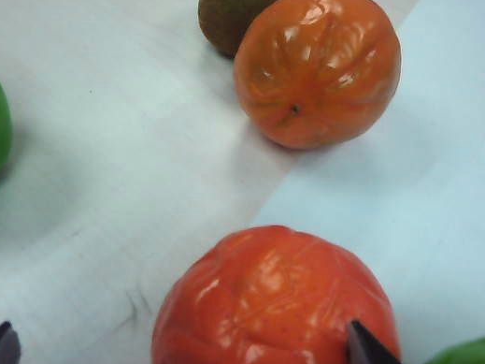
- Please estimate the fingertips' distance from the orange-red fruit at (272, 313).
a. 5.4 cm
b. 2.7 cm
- b
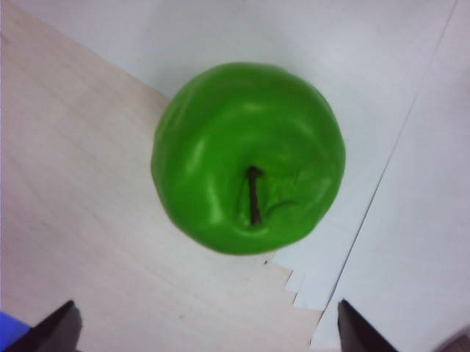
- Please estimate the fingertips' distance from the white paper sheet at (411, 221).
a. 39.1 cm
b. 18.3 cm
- b
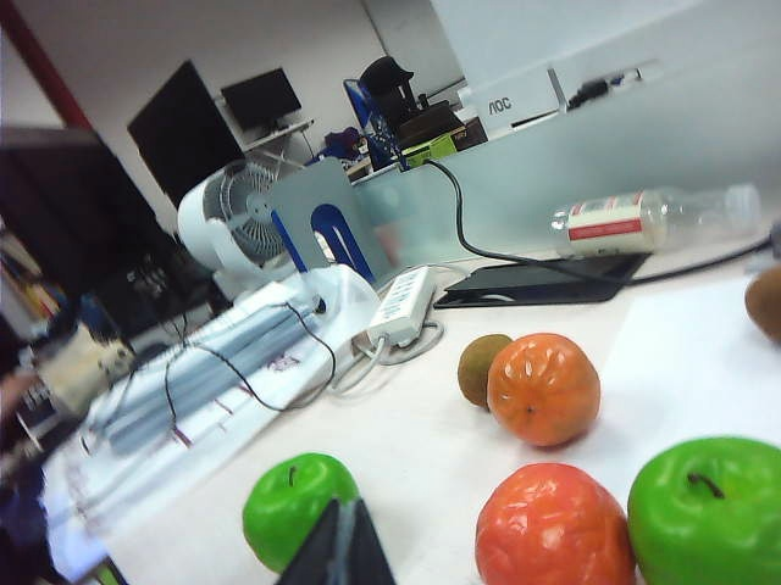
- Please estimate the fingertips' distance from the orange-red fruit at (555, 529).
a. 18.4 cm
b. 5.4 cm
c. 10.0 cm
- a
